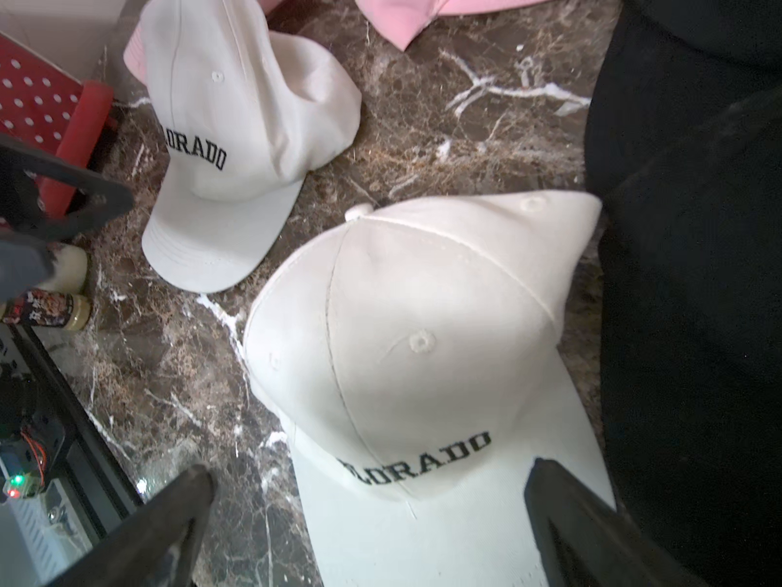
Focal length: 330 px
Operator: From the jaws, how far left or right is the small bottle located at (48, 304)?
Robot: left: 33.6 cm
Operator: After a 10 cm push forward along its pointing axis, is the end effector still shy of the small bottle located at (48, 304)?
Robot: yes
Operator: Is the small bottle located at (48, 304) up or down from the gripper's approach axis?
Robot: down
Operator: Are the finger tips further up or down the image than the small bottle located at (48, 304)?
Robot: down
